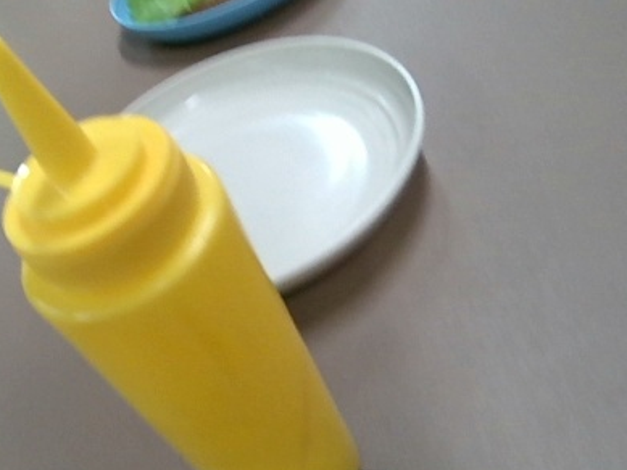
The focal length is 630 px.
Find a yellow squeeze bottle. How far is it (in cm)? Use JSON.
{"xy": [144, 271], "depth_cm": 11.5}
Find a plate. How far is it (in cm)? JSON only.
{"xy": [308, 123], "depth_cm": 34.9}
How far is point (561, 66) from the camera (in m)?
0.31
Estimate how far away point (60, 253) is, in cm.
11.2
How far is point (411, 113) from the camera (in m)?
0.30
